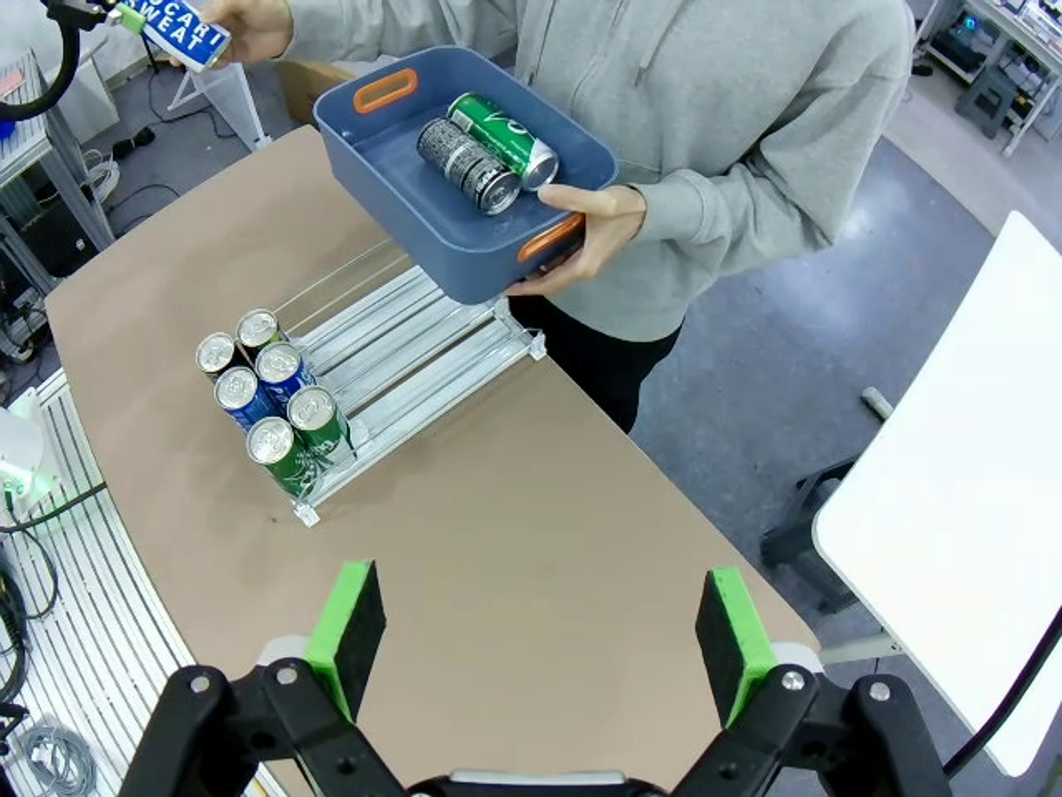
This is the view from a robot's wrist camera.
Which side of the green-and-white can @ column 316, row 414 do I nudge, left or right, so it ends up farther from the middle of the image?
right
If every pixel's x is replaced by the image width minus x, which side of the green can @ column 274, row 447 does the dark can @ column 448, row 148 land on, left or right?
left
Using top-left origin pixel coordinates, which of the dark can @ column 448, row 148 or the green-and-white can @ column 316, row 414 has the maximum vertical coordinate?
the green-and-white can
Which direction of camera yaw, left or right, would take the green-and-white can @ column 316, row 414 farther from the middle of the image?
right
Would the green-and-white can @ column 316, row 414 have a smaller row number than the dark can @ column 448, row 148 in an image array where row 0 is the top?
no
